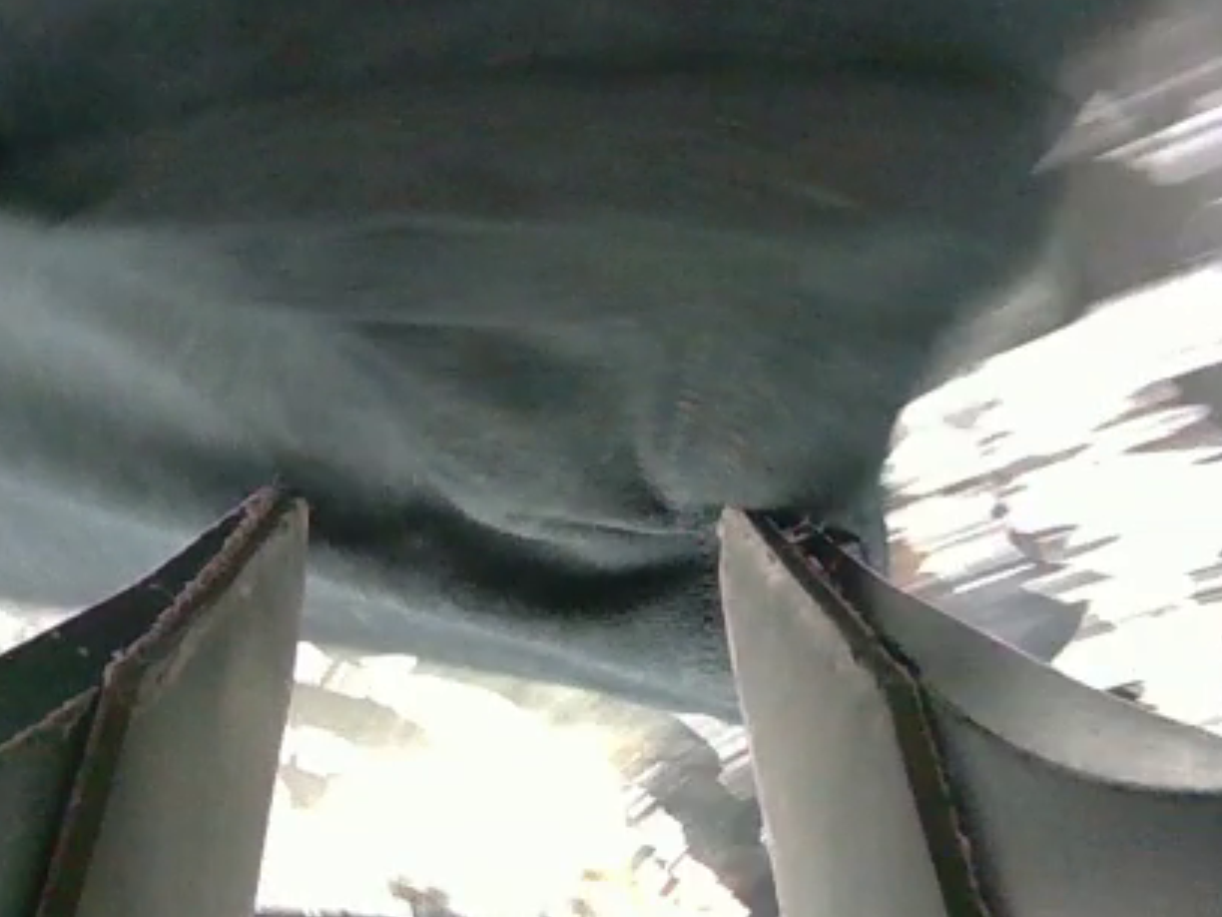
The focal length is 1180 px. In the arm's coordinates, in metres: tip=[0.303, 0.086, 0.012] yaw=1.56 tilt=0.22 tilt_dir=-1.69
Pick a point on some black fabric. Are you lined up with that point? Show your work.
Black fabric: pixel (468, 91)
Where the gripper would land: (510, 517)
Error right in the picture ≈ -0.005 m
Error up in the picture ≈ 0.058 m
Picture right, in the arm's axes = (cos(yaw), sin(yaw)) = (cos(1.56), sin(1.56)) = (0.011, 1.000)
Picture up, in the arm's axes = (-sin(yaw), cos(yaw)) = (-1.000, 0.011)
Move = error right * picture right + error up * picture up = -0.005 * (0.011, 1.000) + 0.058 * (-1.000, 0.011) = (-0.058, -0.004) m
Target = tip + move = (0.303, 0.086) + (-0.058, -0.004) = (0.245, 0.082) m
Length of the move = sqrt((-0.058)^2 + (-0.004)^2) = 0.058 m
Lined up (within 0.02 m)? 0.058 >= 0.02, so no
